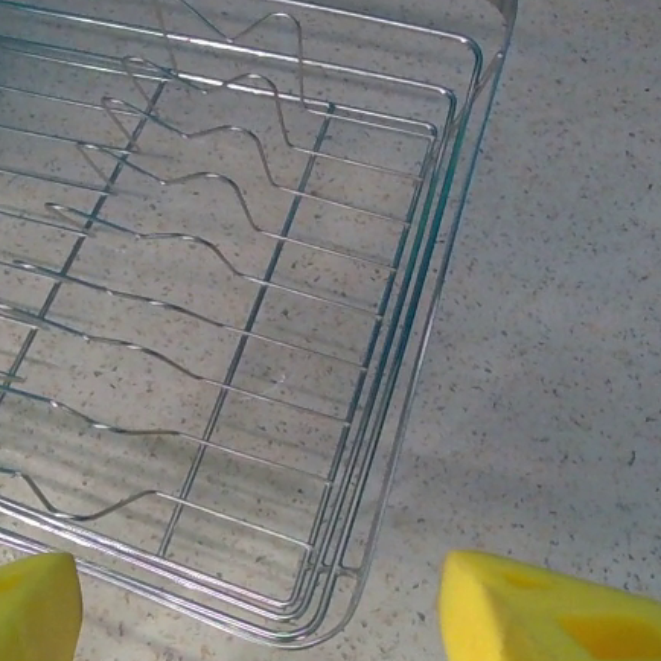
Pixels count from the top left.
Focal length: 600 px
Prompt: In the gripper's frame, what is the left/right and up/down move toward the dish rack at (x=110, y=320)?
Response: 8.3 cm left and 6.0 cm down

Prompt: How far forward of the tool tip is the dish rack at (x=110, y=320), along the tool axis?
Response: 25.2 cm

